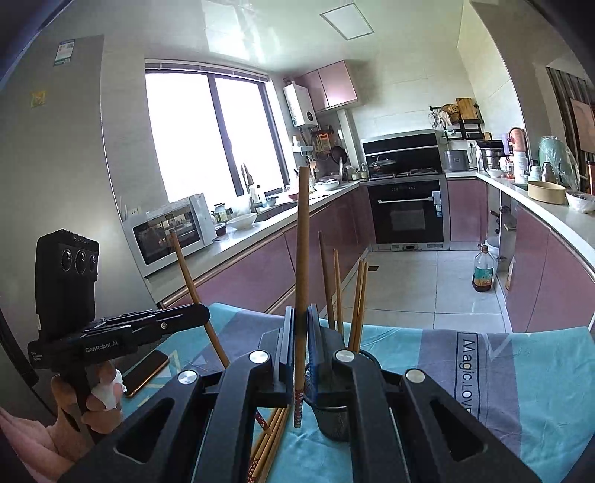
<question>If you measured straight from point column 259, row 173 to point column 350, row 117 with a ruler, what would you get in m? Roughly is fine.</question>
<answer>1.41 m</answer>
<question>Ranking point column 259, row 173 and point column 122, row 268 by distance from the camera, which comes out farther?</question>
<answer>point column 259, row 173</answer>
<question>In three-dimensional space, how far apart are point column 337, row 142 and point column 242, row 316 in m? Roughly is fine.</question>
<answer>2.72 m</answer>
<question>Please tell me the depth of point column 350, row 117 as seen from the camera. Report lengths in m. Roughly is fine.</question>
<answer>2.42 m</answer>
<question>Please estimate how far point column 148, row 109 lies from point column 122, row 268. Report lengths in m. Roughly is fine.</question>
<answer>1.20 m</answer>
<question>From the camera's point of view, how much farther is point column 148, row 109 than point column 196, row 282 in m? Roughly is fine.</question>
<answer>0.23 m</answer>
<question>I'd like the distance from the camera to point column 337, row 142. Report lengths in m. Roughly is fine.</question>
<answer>2.63 m</answer>
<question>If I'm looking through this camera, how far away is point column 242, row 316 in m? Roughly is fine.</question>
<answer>0.52 m</answer>
